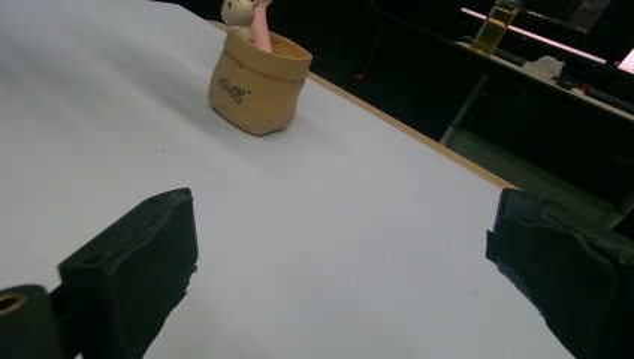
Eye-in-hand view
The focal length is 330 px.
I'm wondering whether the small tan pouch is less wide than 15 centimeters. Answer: Yes
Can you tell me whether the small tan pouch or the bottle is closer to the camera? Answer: small tan pouch
